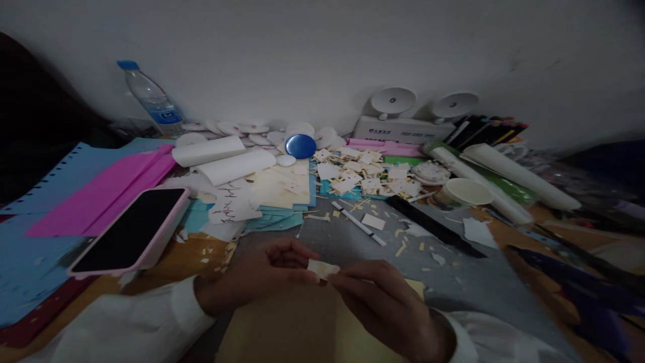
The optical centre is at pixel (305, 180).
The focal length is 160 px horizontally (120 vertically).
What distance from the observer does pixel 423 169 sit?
0.382 metres

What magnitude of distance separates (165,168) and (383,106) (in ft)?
1.763

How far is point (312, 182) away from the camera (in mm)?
363

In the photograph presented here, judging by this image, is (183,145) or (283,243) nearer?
(283,243)

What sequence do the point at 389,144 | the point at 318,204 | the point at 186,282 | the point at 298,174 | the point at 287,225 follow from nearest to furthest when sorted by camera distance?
the point at 186,282, the point at 287,225, the point at 318,204, the point at 298,174, the point at 389,144

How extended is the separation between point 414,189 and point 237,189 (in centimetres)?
38.4

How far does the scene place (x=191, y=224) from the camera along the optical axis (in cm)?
28.9

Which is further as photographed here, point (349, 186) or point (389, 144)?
point (389, 144)

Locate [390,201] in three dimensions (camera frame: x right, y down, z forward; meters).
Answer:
(0.180, 0.058, 0.338)

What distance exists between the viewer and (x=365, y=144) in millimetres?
454

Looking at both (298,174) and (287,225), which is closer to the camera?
(287,225)

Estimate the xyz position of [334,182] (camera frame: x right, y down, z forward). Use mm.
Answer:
(63, 5, 351)

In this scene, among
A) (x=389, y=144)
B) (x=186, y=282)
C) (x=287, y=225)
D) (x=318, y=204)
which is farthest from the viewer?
(x=389, y=144)

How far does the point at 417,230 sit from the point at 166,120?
2.182ft

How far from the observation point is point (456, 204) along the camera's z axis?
0.954 feet

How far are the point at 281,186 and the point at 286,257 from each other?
179 mm

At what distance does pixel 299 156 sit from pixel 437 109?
0.347 metres

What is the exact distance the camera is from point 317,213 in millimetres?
314

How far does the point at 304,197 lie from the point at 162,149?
0.400 metres

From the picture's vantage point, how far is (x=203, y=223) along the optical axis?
0.292 m

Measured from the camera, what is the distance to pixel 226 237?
27.5 centimetres

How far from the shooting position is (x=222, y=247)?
266mm

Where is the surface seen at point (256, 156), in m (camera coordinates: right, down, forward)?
(-0.116, -0.075, 0.373)
